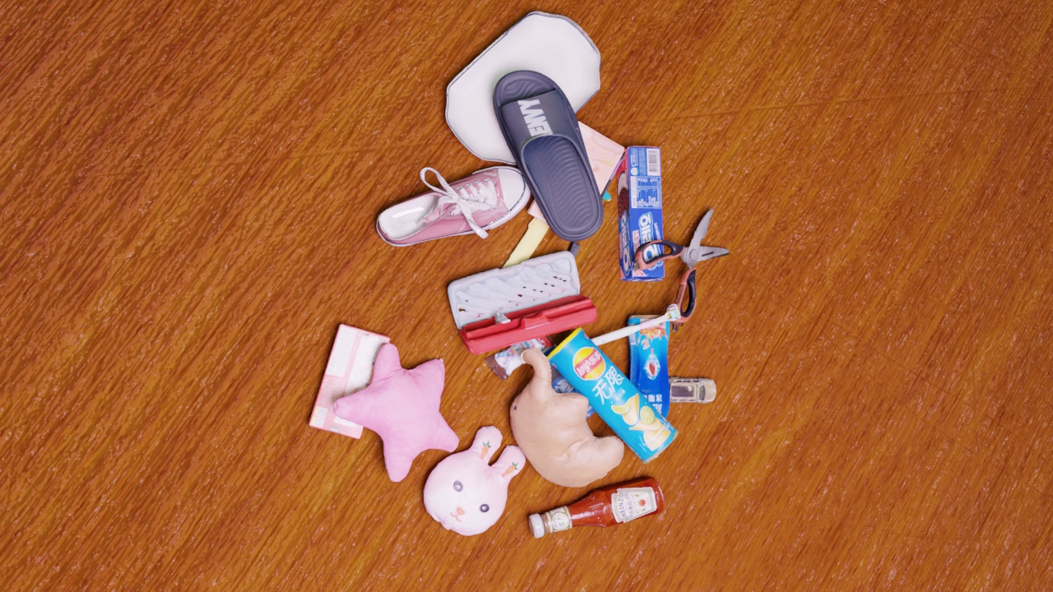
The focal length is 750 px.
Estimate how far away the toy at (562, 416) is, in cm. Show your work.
Edges: (523, 352), (618, 465)
Actual size across the view ≈ 21.5 cm
Size in pixels = √((618 - 523)² + (465 - 352)²) = 148 px
Distance = focal length · actual size / size in pixels = 750 · 21.5 / 148 = 109.0 cm
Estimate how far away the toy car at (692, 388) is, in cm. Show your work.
Edges: (670, 390), (716, 390)
Actual size across the view ≈ 7.4 cm
Size in pixels = 716 - 670 = 46 px
Distance = focal length · actual size / size in pixels = 750 · 7.4 / 46 = 120.7 cm
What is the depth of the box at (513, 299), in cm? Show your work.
Edges: (453, 320), (580, 284)
Actual size across the view ≈ 19.2 cm
Size in pixels = √((580 - 453)² + (320 - 284)²) = 132 px
Distance = focal length · actual size / size in pixels = 750 · 19.2 / 132 = 109.1 cm
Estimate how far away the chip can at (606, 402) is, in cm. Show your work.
Edges: (561, 341), (663, 450)
Actual size across the view ≈ 21.9 cm
Size in pixels = √((663 - 561)² + (450 - 341)²) = 149 px
Distance = focal length · actual size / size in pixels = 750 · 21.9 / 149 = 110.2 cm
